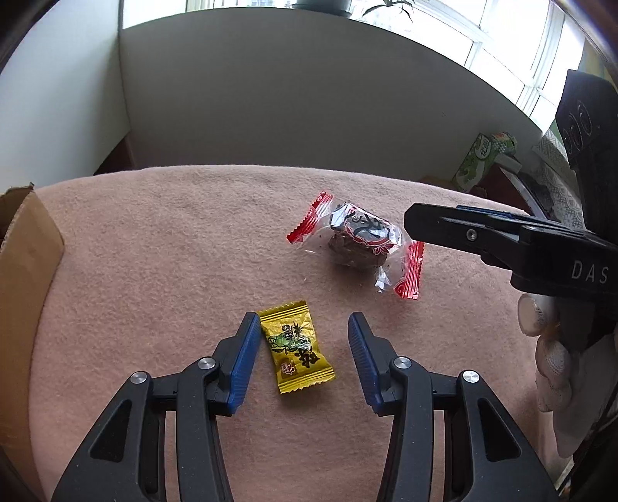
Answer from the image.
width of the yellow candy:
0.9 inches
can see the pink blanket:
Y
